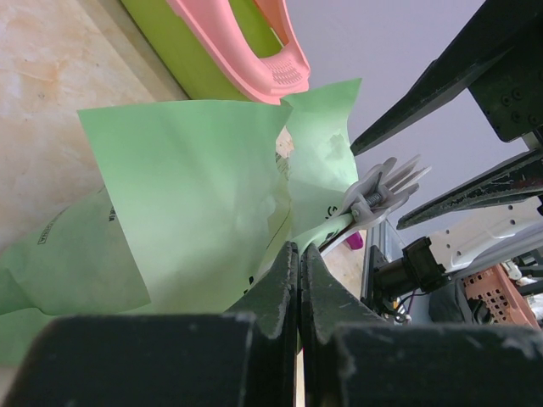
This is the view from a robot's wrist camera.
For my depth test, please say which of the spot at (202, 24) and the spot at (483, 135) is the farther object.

The spot at (483, 135)

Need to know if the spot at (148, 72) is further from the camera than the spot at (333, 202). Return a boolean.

True

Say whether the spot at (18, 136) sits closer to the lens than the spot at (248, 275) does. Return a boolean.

False

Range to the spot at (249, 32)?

65.1 centimetres

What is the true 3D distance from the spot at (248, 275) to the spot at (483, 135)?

82.1 centimetres

